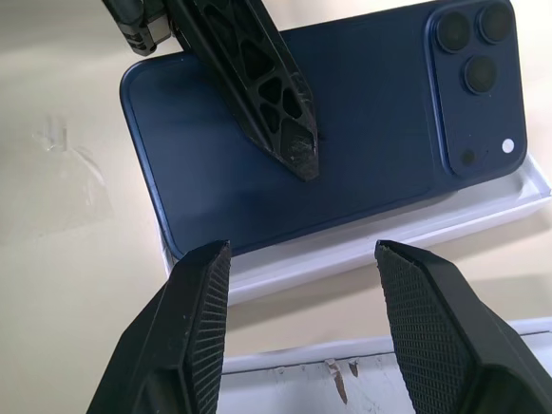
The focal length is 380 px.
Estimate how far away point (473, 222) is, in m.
0.154
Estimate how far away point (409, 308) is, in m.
0.080
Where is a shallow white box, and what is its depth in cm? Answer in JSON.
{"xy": [335, 251], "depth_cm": 15.0}
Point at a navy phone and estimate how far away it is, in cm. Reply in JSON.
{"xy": [415, 84], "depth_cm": 13.9}
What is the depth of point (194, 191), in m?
0.129
